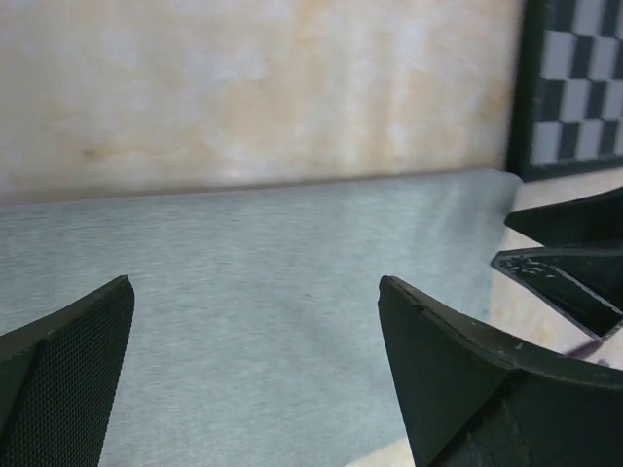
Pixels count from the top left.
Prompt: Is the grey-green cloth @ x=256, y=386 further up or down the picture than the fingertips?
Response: down

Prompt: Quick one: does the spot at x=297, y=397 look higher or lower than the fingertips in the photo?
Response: lower

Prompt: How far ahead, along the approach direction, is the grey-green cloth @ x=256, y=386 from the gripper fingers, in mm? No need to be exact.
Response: about 27 millimetres

